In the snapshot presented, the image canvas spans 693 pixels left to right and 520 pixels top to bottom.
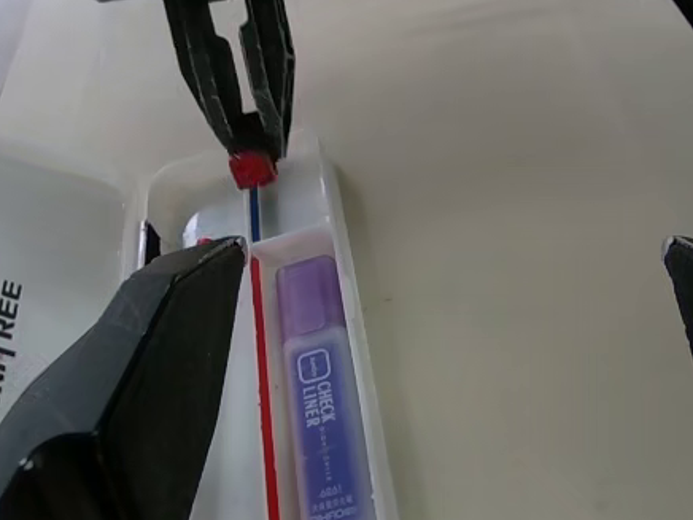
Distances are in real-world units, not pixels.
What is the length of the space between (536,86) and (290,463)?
0.657 feet

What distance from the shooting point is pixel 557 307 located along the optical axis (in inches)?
9.06

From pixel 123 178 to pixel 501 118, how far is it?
18.2 centimetres

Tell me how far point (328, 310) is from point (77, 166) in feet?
0.471

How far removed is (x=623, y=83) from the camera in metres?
0.277

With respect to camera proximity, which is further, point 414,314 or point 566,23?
point 566,23

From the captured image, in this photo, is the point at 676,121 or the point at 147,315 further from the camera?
the point at 676,121

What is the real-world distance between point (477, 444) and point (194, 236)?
0.154 metres

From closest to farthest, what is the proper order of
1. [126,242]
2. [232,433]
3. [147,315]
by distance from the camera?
[147,315], [232,433], [126,242]

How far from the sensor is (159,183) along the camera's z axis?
301 mm

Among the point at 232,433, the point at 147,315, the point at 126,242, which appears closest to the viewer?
the point at 147,315

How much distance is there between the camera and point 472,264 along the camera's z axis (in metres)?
0.250

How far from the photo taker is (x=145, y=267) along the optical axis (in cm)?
8.5

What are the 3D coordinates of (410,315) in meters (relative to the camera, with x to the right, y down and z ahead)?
(0.025, 0.022, 0.246)

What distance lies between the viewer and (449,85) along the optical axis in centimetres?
30.6

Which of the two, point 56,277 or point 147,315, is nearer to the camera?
point 147,315

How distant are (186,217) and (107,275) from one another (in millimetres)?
44

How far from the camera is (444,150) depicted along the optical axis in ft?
0.930

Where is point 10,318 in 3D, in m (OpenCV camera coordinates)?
(-0.123, 0.021, 0.242)

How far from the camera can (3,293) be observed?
0.808ft

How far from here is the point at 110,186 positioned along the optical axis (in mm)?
300

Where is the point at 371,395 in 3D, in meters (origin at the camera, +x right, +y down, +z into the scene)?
(0.009, 0.048, 0.227)

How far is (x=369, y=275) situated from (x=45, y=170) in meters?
0.151
